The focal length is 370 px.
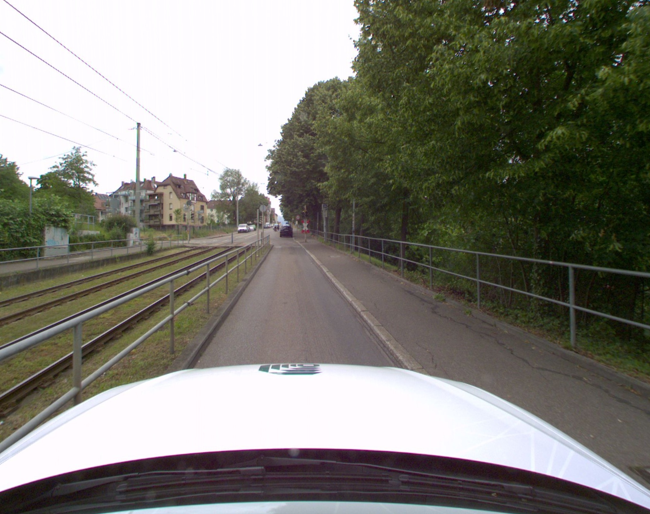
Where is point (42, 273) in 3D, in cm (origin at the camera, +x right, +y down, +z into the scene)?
(-1104, 66, 1344)

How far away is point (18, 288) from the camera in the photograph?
11865 mm

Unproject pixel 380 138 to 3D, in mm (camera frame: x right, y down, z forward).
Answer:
(1604, -3510, 11085)

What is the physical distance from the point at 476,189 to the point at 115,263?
61.7ft

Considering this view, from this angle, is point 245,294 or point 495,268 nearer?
point 245,294

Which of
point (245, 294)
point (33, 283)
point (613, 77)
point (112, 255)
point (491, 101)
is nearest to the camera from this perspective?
point (613, 77)

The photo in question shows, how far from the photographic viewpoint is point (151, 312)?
944 centimetres

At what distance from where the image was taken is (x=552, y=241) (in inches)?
273

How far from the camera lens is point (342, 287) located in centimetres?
926

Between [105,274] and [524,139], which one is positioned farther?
[105,274]

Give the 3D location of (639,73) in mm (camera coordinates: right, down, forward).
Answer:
(2504, -1464, 3172)

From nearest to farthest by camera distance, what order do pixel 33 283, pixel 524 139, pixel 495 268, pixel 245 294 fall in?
1. pixel 524 139
2. pixel 245 294
3. pixel 495 268
4. pixel 33 283

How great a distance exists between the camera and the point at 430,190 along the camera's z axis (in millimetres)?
6878

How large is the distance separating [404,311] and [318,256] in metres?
11.9

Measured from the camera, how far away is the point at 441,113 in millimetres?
5333

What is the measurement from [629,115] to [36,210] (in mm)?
21582

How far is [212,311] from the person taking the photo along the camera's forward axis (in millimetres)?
6406

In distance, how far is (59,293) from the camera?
11350 mm

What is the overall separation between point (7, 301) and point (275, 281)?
7.79 m

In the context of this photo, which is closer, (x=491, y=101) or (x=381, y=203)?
(x=491, y=101)

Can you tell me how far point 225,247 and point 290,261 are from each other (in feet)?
54.4

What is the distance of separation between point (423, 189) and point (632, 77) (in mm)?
2904

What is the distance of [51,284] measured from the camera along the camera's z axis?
42.9 ft
